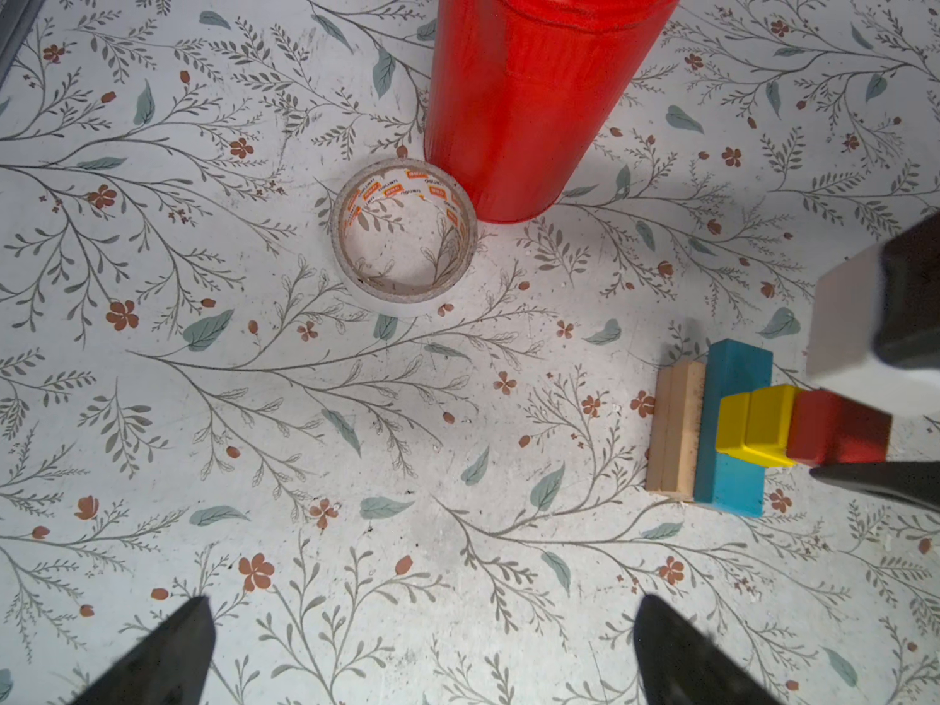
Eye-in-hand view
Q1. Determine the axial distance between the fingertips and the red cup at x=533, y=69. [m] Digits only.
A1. 0.159

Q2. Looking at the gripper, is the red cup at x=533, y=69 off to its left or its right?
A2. right

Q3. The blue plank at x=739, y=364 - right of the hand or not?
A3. yes

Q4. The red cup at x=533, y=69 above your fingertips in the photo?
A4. yes

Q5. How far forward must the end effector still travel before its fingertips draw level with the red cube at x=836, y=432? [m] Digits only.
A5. 0.086

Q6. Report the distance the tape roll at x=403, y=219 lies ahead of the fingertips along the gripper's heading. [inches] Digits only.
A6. 9.5

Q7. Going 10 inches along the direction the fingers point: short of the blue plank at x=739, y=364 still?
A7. no

